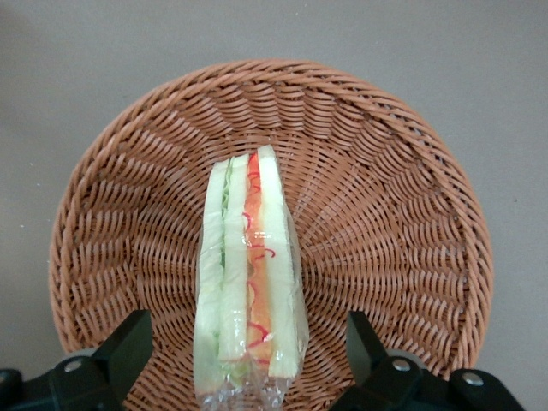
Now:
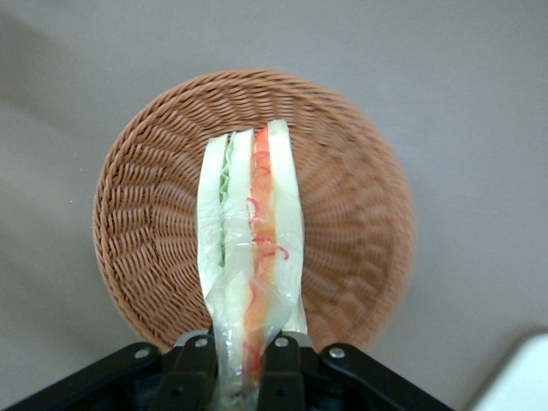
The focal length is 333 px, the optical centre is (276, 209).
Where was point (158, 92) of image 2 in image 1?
[149, 88]
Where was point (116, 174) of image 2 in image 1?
[88, 194]
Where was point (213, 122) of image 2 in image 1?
[223, 129]
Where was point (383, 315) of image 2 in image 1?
hidden
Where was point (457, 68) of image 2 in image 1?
[528, 77]
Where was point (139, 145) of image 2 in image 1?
[123, 155]
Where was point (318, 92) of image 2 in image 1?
[374, 95]
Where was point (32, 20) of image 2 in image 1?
out of view
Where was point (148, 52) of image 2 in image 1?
[138, 37]
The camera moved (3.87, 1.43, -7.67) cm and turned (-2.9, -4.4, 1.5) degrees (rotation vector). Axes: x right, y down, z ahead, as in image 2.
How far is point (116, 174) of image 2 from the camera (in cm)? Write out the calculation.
Same point in image 1: (88, 194)
Lens distortion: small
With the camera's turn undone = (88, 194) rotated by (2.9, 4.4, -1.5) degrees = (119, 182)
Disparity in y = 182 - 174 = 8 px, too small to triangulate
Depth ≈ 30.8 cm
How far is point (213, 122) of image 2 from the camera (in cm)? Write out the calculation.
Same point in image 1: (223, 129)
Lens distortion: small
With the camera's turn undone = (223, 129) rotated by (2.9, 4.4, -1.5) degrees = (246, 113)
Disparity in x = 246 - 213 = 33 px
Pixels from centre = 246 - 276 = -30 px
Depth = (focal length × move right - pixels from centre × move ahead) / disparity = (333 × 3.87 - (-30) × (-7.67)) / 33 = (1288.71 - 230.1) / 33 = 1058.61 / 33 = 32.1 cm
